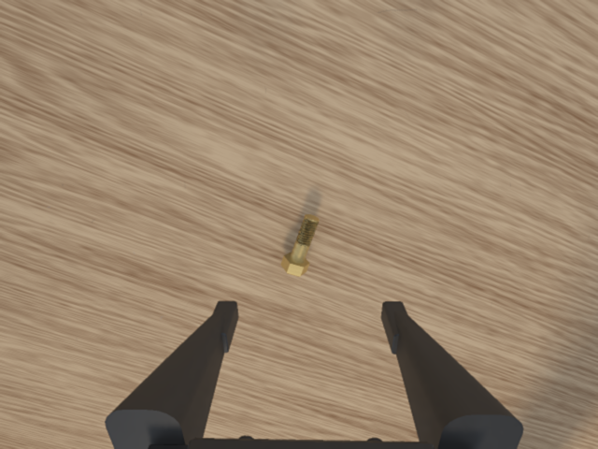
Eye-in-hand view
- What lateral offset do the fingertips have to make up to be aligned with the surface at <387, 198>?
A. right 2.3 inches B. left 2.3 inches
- A. right 2.3 inches
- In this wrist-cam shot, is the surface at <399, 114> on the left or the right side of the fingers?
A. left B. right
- B. right
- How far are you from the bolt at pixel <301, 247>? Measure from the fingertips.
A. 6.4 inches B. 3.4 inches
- B. 3.4 inches
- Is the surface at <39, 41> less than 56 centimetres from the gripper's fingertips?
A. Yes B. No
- A. Yes
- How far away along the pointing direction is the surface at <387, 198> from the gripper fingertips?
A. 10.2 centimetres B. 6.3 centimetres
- A. 10.2 centimetres
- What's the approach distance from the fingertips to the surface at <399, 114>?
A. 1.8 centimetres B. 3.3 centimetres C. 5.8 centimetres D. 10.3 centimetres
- D. 10.3 centimetres
